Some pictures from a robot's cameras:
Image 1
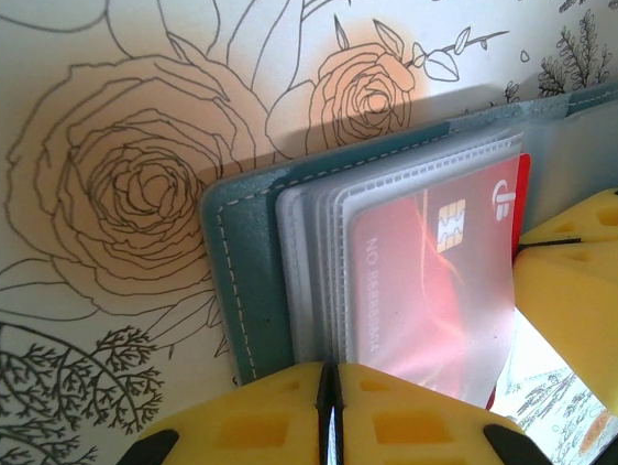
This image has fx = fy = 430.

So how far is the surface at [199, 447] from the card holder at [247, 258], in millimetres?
31 mm
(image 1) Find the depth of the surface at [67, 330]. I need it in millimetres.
68 mm
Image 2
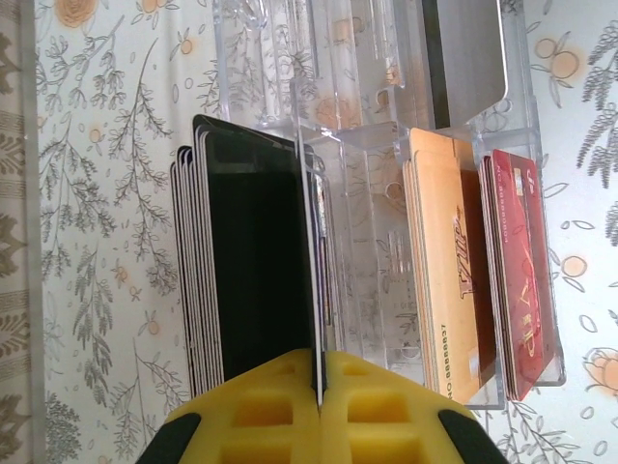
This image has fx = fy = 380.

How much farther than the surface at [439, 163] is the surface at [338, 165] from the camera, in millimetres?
71 mm
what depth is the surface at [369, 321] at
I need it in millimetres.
197 mm
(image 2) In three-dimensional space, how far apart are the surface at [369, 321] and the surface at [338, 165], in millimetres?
83 mm
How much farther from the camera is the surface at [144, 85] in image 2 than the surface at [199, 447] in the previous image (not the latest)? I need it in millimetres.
181 mm
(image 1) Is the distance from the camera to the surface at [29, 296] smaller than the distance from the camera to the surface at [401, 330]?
yes
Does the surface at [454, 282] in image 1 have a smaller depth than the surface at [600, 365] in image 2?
yes
